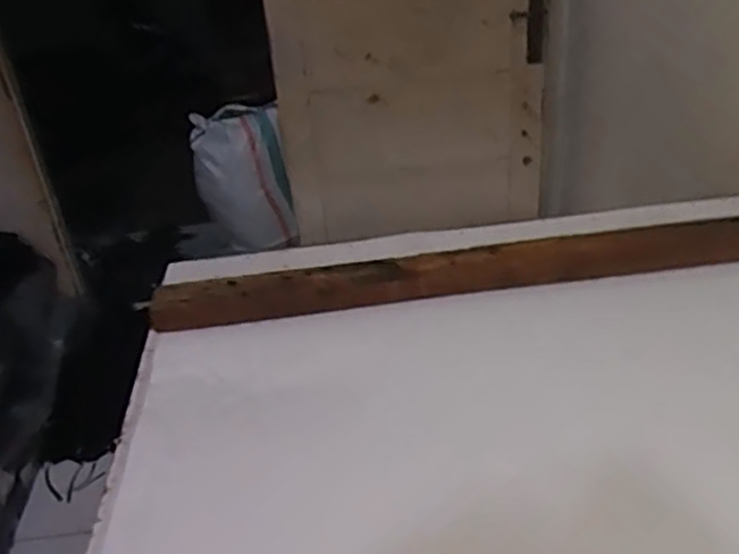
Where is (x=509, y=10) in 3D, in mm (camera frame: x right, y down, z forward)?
(456, -872, 2347)

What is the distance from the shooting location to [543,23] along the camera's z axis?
2.348 metres

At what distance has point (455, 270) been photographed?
1.054m

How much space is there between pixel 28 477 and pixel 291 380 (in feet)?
5.203

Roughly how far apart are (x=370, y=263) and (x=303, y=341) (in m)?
0.163

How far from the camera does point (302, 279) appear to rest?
3.349 ft

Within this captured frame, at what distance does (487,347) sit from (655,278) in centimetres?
29.7

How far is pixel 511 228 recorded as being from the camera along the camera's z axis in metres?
1.364

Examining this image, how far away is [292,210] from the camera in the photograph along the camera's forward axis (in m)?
2.636

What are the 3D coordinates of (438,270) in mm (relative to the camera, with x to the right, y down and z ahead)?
(102, -9, 1058)

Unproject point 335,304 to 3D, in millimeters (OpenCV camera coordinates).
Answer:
(-50, 41, 1039)

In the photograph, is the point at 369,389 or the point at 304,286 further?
the point at 304,286

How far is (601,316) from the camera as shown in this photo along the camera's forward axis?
0.974 metres

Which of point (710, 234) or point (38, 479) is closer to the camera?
point (710, 234)

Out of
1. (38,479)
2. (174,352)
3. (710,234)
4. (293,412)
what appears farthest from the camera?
(38,479)

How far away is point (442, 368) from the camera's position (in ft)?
2.981

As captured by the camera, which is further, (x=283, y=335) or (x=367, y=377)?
(x=283, y=335)

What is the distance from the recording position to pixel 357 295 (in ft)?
3.430

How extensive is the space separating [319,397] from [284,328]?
172 millimetres

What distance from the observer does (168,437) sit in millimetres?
856

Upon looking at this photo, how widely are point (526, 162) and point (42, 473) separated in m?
1.898

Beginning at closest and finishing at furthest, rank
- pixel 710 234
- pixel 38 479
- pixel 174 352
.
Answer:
pixel 174 352 < pixel 710 234 < pixel 38 479

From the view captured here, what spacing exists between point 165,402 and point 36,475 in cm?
147.4
